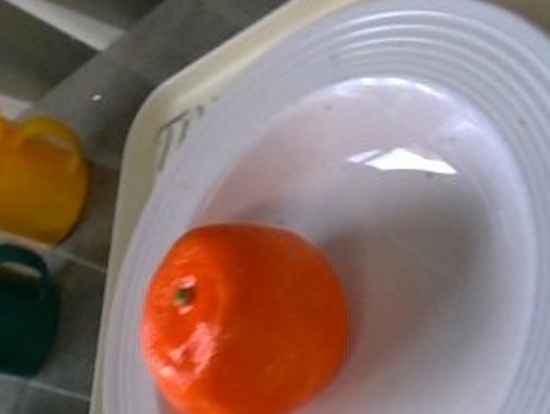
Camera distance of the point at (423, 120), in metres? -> 0.268 metres.
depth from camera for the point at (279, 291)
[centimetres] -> 24.5 centimetres.
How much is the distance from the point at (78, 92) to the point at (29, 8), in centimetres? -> 6.4 centimetres.
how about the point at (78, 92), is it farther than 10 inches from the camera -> Yep.
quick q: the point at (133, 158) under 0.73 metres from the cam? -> Yep.
